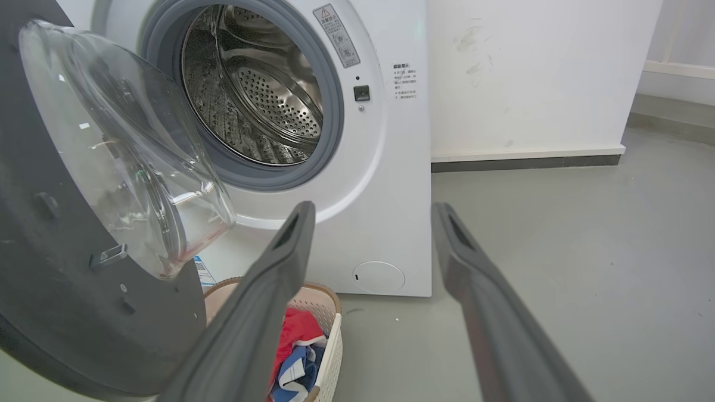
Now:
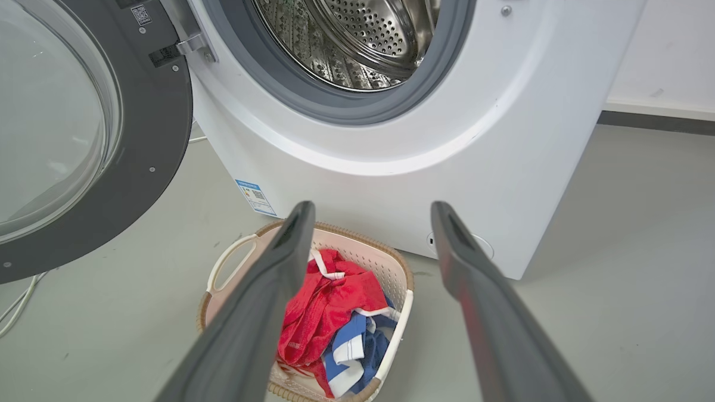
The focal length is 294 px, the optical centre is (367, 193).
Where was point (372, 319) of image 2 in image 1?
[311, 349]
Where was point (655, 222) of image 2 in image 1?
[526, 236]
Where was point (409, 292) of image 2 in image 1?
[337, 315]
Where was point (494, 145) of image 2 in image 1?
[377, 191]
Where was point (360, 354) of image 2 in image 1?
[301, 373]
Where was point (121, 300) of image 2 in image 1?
[55, 396]
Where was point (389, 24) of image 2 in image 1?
[304, 114]
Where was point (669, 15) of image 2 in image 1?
[501, 91]
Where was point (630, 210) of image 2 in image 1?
[508, 230]
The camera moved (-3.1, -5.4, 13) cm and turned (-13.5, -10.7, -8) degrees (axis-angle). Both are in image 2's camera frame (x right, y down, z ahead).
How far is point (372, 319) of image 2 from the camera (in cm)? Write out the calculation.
In image 1: (311, 349)
Lens distortion: small
Corrected for the turn = (311, 349) rotated by (13.5, 10.7, 8) degrees = (355, 262)
Disparity in y = 262 − 319 = -57 px
Pixels from centre = 262 − 193 = 69 px
Depth = (focal length × move down − pixels from centre × move ahead) ÷ disparity = (294 × (-5.4) − 69 × 13) ÷ (-57) = (-1587.6 − 897) ÷ (-57) = -2484.6 ÷ (-57) = 43.6 cm
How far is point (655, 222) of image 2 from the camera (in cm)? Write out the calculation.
In image 1: (526, 236)
Lens distortion: too large to triangulate
Depth ≈ 59.5 cm
